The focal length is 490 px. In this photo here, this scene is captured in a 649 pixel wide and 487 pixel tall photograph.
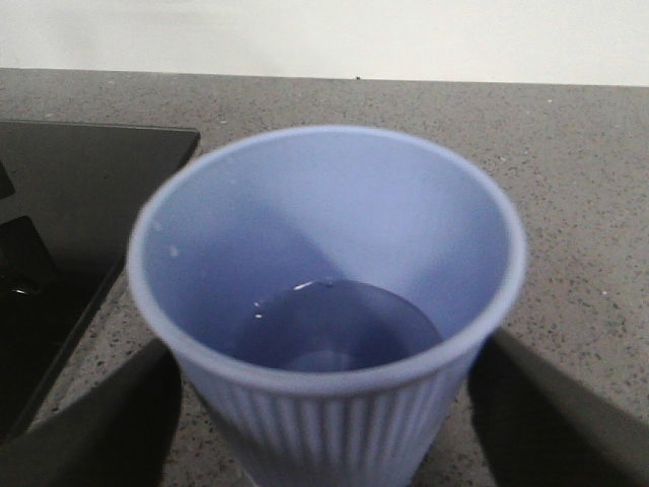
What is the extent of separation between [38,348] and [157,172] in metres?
0.134

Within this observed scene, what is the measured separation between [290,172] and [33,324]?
0.481 ft

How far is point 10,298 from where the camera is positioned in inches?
9.18

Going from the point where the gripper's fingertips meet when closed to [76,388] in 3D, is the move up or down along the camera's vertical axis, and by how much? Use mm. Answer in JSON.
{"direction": "down", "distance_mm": 30}

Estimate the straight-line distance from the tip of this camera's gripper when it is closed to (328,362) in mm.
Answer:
26

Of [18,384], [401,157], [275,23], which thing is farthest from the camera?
[275,23]

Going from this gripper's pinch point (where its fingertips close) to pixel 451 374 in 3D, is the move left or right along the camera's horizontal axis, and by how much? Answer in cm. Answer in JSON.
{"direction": "right", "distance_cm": 2.0}

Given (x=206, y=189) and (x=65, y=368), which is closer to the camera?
(x=206, y=189)

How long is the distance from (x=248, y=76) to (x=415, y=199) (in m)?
0.318

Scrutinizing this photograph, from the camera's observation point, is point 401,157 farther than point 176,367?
Yes

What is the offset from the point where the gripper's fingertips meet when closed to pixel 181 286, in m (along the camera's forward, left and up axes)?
(0.013, 0.039, 0.018)

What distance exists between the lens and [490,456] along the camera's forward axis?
0.347 ft

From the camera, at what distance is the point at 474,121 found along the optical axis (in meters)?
0.368

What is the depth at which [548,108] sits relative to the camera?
38.1 cm

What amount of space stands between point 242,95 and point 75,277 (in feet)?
0.695

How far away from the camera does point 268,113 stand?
378 mm

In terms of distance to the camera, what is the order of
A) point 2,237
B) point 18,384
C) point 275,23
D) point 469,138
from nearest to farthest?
point 18,384, point 2,237, point 469,138, point 275,23

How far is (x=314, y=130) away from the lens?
0.153 meters

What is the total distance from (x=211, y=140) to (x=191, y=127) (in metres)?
0.026

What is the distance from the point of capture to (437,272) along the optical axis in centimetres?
13.6

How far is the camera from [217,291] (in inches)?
5.96

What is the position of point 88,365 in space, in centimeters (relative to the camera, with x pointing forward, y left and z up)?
(20.9, 10.0, -5.5)

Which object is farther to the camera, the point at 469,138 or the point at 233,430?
the point at 469,138

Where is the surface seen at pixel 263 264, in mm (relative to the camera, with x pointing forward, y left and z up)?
(167, 22, -11)

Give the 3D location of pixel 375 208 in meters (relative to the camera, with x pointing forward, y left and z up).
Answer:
(0.161, -0.015, 0.008)

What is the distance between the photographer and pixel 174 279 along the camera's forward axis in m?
0.129

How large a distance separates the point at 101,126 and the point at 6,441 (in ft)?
0.777
